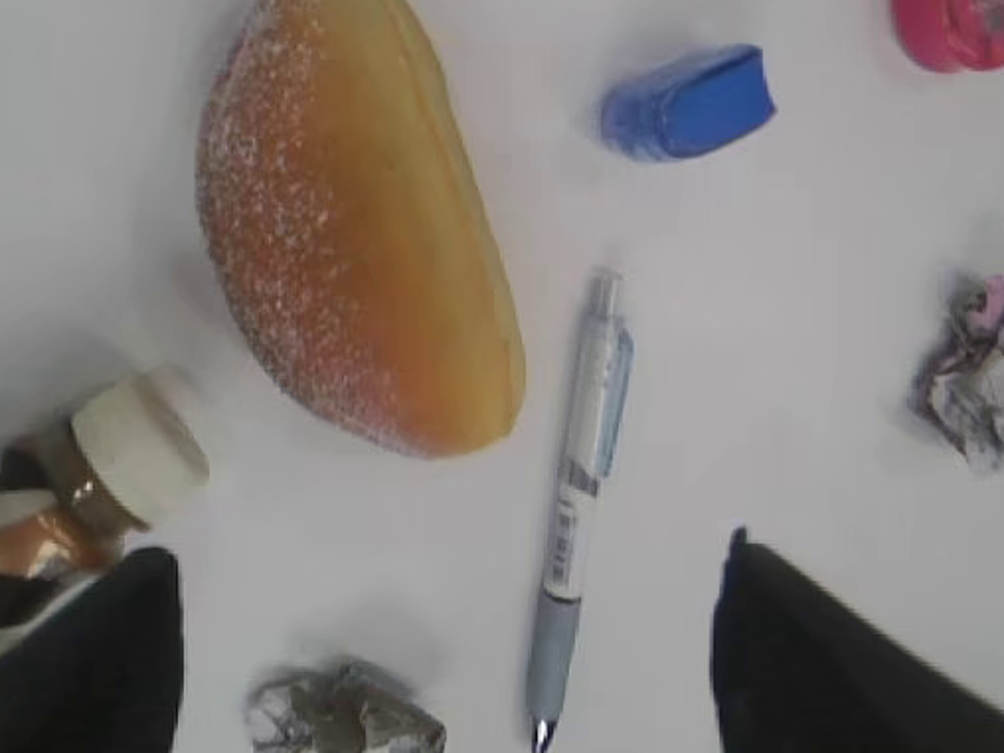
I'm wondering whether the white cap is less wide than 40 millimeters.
Yes.
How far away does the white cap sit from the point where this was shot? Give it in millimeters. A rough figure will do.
About 220 millimeters.
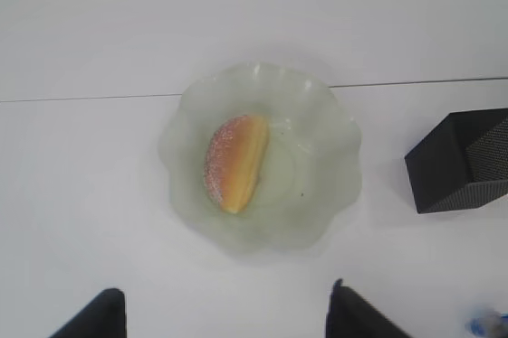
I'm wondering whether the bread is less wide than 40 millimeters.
No.
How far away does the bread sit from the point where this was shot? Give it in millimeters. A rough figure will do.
About 471 millimeters.
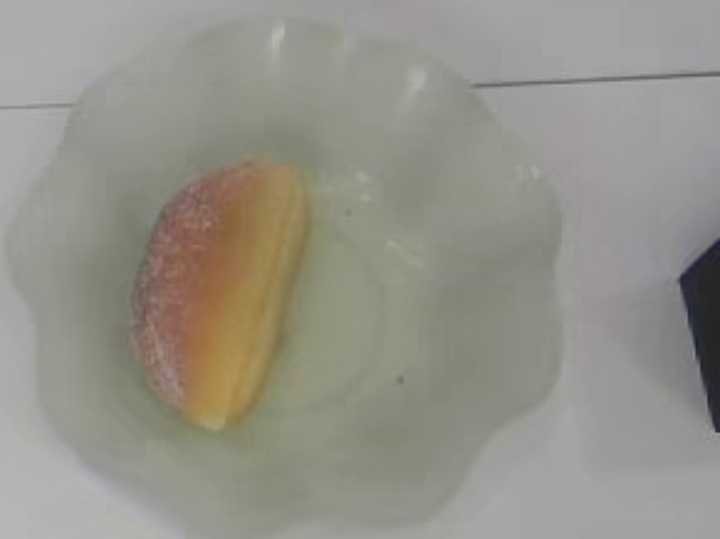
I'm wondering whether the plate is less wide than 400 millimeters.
Yes.
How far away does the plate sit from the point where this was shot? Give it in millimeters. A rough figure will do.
About 522 millimeters.
